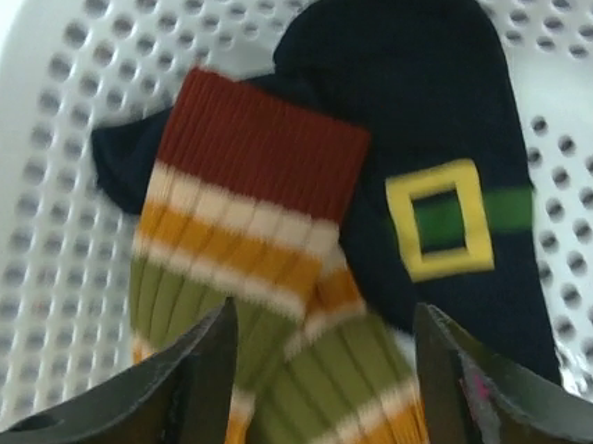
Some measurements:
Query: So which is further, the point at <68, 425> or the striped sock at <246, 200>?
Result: The striped sock at <246, 200>
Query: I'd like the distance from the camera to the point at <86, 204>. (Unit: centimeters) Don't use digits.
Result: Twenty centimetres
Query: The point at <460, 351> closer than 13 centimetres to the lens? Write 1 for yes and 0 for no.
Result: 1
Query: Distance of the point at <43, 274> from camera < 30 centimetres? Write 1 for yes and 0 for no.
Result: 1
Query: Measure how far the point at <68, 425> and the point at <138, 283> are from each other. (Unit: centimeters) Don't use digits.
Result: Thirteen centimetres
